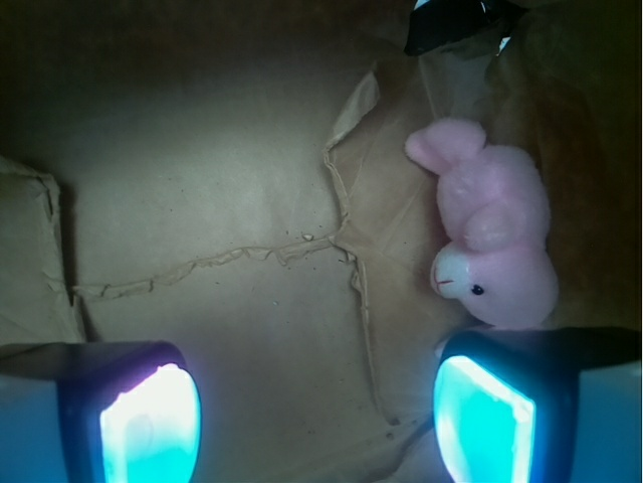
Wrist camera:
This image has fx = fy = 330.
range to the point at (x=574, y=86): 9.5 cm
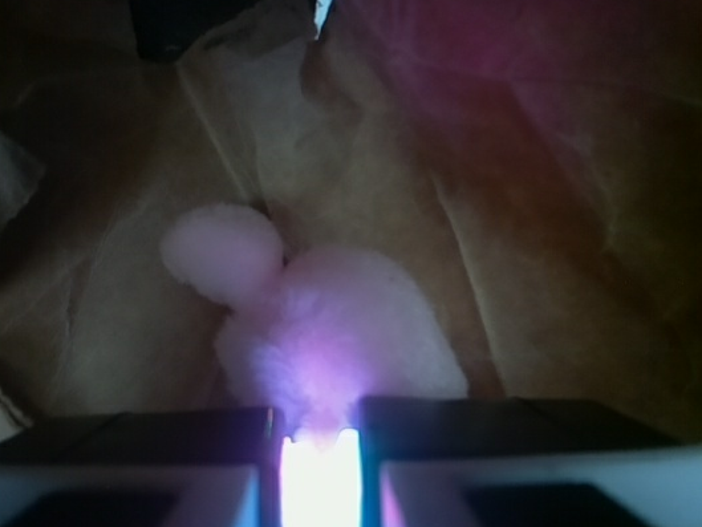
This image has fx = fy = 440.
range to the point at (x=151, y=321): 7.9 cm
